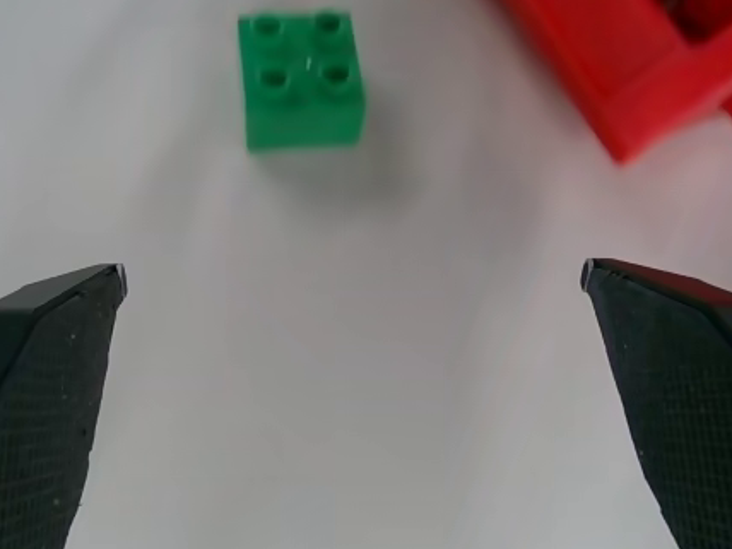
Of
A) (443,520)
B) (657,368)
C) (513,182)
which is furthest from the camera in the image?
(513,182)

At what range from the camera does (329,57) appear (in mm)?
182

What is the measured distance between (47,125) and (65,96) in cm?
1.1

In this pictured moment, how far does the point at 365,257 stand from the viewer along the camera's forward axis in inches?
7.08

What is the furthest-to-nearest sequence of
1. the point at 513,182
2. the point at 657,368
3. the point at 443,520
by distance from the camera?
1. the point at 513,182
2. the point at 443,520
3. the point at 657,368

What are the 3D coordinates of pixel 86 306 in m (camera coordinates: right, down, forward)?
(-0.037, 0.004, 0.087)

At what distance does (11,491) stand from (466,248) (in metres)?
0.14

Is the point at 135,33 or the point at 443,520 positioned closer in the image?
the point at 443,520

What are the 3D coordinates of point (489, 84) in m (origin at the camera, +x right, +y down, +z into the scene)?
(0.037, -0.058, 0.203)

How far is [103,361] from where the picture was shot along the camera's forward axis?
0.09 m

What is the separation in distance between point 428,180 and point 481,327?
4.4 cm

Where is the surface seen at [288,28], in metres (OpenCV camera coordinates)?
(-0.022, -0.069, 0.183)

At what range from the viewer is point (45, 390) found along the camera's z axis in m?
0.07

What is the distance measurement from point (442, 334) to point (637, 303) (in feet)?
0.28

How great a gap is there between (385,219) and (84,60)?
0.10m

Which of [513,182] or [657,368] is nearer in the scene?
[657,368]

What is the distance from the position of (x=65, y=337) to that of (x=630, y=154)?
149 millimetres

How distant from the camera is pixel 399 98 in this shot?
0.652 feet

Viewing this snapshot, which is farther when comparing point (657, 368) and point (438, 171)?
point (438, 171)

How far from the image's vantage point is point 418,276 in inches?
7.06

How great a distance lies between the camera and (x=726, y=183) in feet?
0.65

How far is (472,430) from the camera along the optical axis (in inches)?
6.53

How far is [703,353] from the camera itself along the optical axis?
0.254ft
